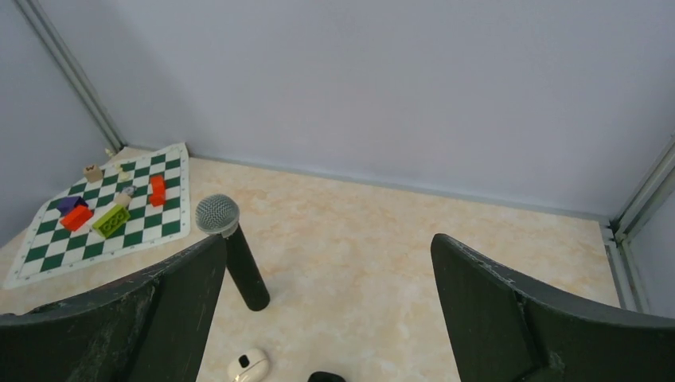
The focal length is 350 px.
**Question:** Compare the depth of the spot at pixel (415,113) and the spot at pixel (149,344). Which is farther?
**Answer:** spot at pixel (415,113)

**Question:** Is the camera more than 1800 mm away from the spot at pixel (125,128)? True or false?
**Answer:** False

**Question:** Order the spot at pixel (160,177) and the spot at pixel (650,190) by distance to the camera: which is closest?
**Answer:** spot at pixel (650,190)

**Question:** In terms of depth, which comes first from the camera: the spot at pixel (480,327) or the spot at pixel (595,163)?
**Answer:** spot at pixel (480,327)

